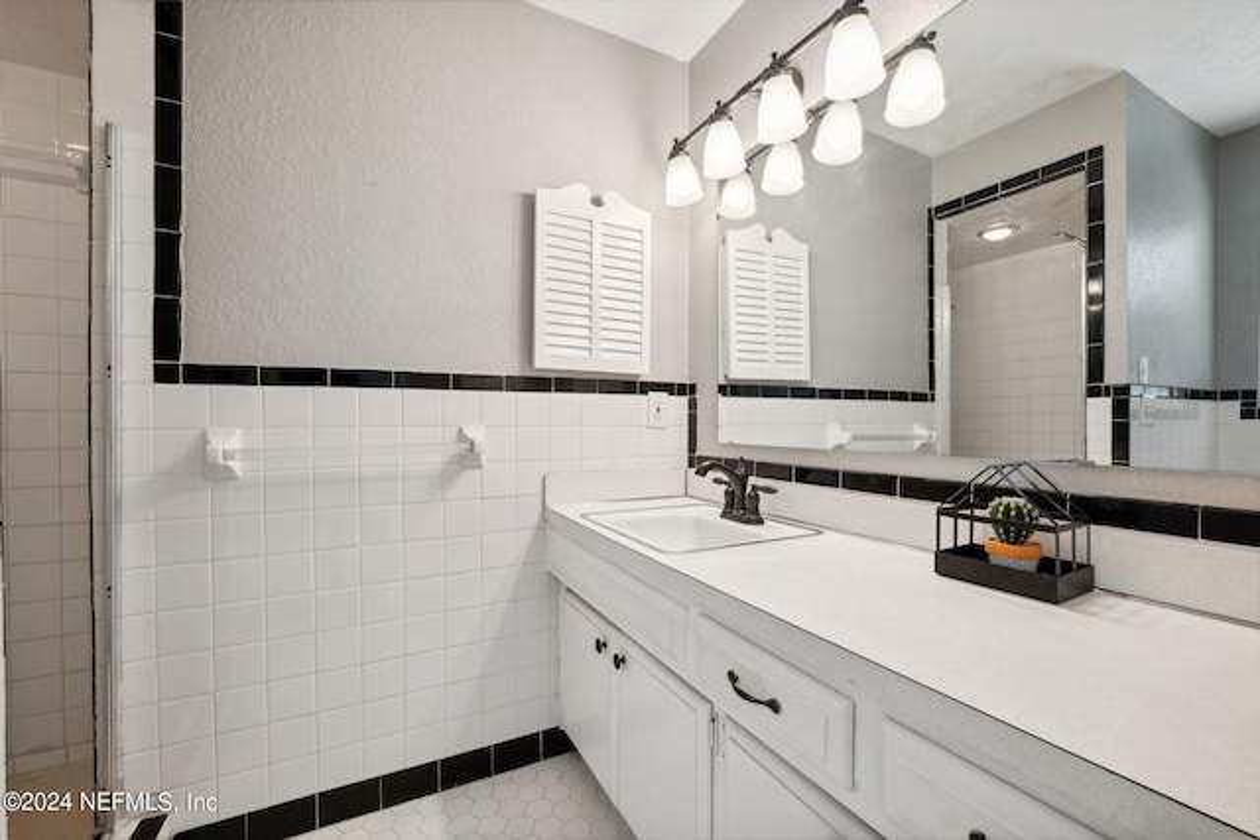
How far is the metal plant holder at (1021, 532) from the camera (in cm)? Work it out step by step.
Endpoints: (934, 532), (1091, 532)
Real size: about 29.2 cm
Apparent size = 1091 - 934 = 157 px
Focal length: about 550 px
Distance = focal length * real size / apparent size = 550 * 29.2 / 157 = 102.3 cm
